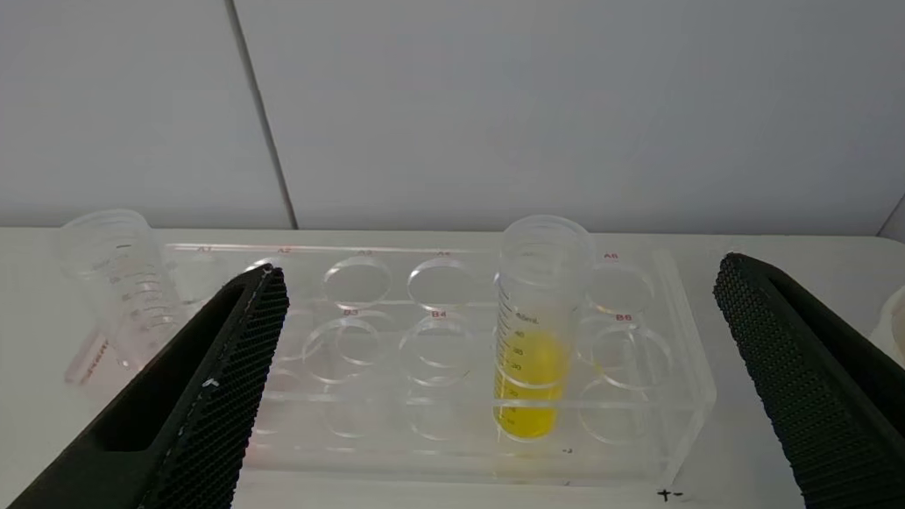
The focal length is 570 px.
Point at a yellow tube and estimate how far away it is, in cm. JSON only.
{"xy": [532, 373], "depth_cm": 20.2}
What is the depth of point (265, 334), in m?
0.113
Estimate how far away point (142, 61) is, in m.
0.311
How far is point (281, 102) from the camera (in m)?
0.325
